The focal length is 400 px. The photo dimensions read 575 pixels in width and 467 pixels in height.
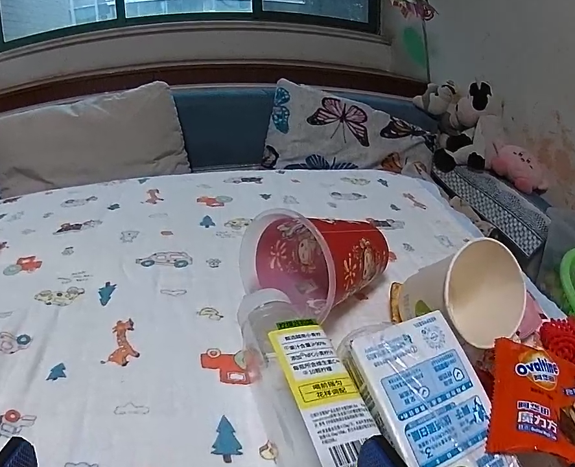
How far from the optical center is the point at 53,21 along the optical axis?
5.387 ft

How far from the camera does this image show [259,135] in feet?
4.305

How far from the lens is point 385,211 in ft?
1.767

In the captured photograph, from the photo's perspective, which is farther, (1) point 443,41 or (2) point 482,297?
(1) point 443,41

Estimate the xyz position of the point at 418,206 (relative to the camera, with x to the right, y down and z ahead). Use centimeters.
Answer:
(19.4, -4.6, 57.1)

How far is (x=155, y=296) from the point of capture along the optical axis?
1.066 ft

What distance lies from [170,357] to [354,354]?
138 mm

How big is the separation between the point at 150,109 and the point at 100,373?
3.397ft

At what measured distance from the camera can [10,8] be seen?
151.8 cm

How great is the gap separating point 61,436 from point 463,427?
0.766ft

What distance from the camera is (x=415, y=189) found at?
638 mm

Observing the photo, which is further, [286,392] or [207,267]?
[207,267]

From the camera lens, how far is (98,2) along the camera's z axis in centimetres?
168.1

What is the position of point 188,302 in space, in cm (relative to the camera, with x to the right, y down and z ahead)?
(-8.2, 5.7, 32.2)

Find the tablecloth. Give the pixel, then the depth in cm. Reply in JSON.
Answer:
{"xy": [92, 341], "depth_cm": 27.1}

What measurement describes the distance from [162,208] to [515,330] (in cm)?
41.0

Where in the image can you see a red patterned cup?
[316, 263]

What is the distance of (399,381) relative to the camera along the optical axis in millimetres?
186

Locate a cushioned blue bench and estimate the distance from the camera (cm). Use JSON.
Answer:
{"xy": [222, 131], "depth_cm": 128.3}

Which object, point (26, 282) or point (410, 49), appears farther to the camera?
point (410, 49)
